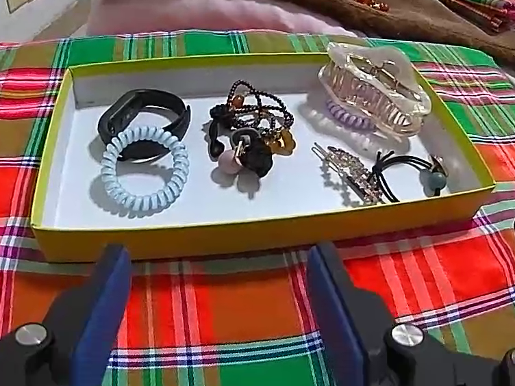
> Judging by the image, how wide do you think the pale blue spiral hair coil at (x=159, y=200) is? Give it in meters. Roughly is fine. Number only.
0.05
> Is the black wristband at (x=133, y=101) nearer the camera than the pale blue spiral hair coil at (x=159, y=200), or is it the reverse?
pale blue spiral hair coil
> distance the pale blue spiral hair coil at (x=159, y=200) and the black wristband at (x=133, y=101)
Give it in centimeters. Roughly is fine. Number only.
9
